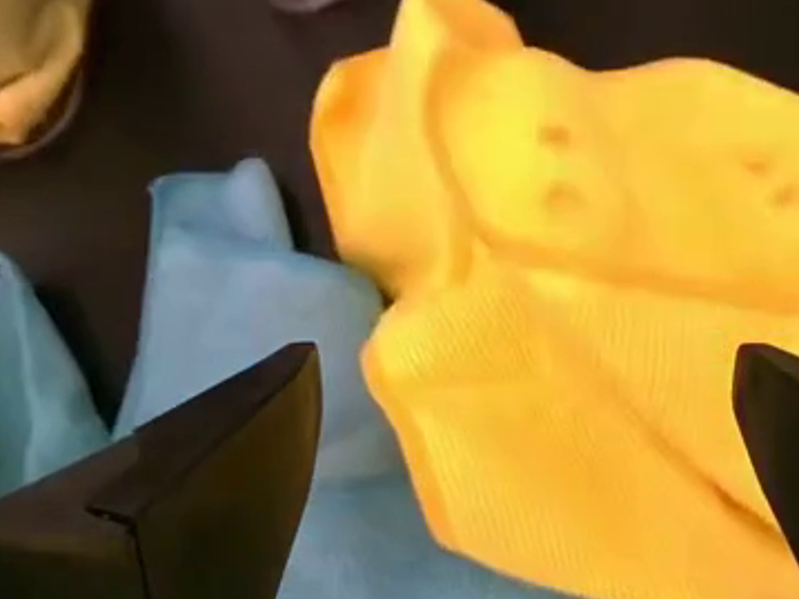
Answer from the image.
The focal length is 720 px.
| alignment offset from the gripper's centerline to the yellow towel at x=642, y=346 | Right: 3.3 cm, down: 2.5 cm |
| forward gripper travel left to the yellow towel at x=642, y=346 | 6.5 cm |
